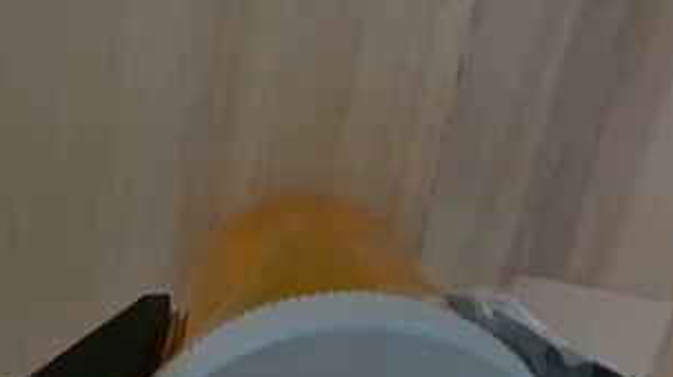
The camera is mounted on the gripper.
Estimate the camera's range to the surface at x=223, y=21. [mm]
120 mm
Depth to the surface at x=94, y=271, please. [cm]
12.9 cm
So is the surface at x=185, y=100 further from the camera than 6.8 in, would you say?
No
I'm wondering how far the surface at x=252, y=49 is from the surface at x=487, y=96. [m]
0.070 m
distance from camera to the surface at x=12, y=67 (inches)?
4.6 in
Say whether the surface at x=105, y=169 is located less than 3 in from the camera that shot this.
No
